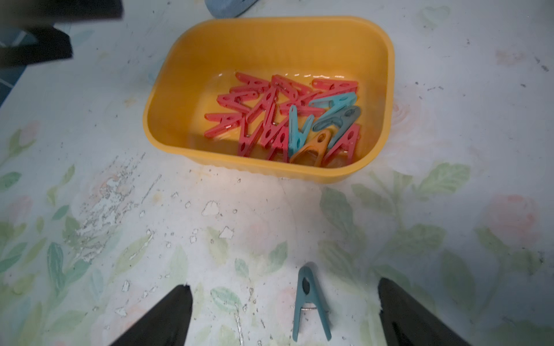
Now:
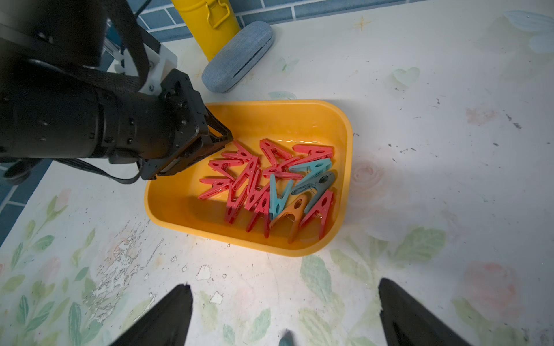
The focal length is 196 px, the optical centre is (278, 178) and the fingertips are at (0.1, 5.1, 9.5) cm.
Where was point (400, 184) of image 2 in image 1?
[427, 121]
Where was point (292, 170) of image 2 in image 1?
[312, 105]
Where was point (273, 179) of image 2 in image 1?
[294, 111]
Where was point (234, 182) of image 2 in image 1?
[247, 115]
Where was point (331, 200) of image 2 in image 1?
[357, 134]
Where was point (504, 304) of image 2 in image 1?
[523, 231]
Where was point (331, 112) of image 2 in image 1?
[366, 30]
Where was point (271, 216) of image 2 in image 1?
[291, 151]
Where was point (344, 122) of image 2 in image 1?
[384, 40]
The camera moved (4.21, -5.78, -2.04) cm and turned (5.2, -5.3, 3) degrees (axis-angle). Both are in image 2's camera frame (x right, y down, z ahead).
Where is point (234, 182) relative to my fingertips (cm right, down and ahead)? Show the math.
Match in image 1: (247, 115)
Lens distortion: small, but non-square pixels can throw off triangulation
Estimated depth ≈ 28.8 cm
Right of the camera ≈ -6.6 cm
Down from the camera ≈ 0.5 cm
From the fingertips = (right, down, depth) - fingertips = (-6.6, 0.5, 28.8) - (0.1, 5.1, 9.5) = (-6.7, -4.6, 19.3) cm
Between the fingers? no
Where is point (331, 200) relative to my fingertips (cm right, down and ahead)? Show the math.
Match in image 1: (357, 134)
Lens distortion: small, but non-square pixels can throw off triangulation
Estimated depth ≈ 23.8 cm
Right of the camera ≈ 6.3 cm
Down from the camera ≈ 2.4 cm
From the fingertips = (right, down, depth) - fingertips = (6.3, 2.4, 23.8) - (0.1, 5.1, 9.5) = (6.2, -2.7, 14.3) cm
Between the fingers? no
